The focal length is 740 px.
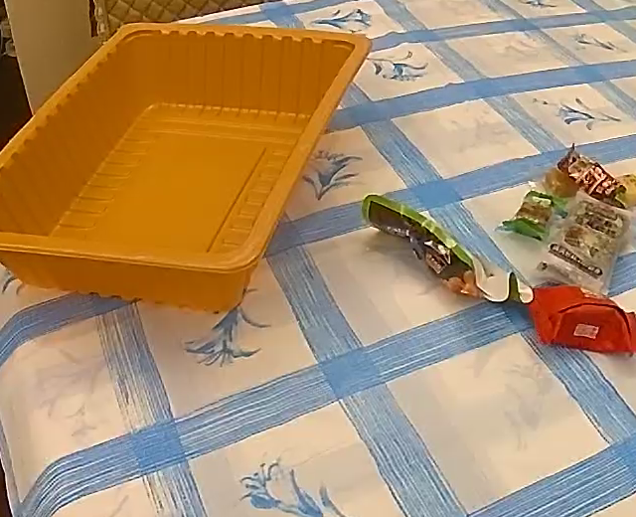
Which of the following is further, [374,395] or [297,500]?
[374,395]

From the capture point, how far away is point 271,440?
14.60 inches

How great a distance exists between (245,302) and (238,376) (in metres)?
0.056

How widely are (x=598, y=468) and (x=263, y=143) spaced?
348 mm

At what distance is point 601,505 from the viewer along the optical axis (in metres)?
0.327

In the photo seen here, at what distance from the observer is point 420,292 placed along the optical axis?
0.441 m

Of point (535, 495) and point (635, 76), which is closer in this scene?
point (535, 495)

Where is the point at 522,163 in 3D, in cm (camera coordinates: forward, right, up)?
(53.7, 14.9, 7.3)

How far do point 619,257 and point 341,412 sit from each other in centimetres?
21.6

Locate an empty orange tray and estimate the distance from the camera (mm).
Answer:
[163, 156], 563 mm

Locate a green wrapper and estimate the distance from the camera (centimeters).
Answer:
(421,243), 44.3 centimeters

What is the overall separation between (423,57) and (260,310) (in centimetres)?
34.3

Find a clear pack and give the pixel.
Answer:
(580, 241)

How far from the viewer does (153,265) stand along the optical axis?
0.380 metres

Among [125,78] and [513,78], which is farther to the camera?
[513,78]

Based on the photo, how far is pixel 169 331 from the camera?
1.415 feet

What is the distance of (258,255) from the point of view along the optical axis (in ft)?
1.230

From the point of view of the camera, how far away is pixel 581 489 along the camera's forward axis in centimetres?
33.6

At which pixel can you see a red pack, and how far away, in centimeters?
(587, 317), 39.3 centimeters

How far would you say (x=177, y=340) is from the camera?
42.6 cm

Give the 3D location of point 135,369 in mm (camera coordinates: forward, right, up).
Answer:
(412, -105, -59)
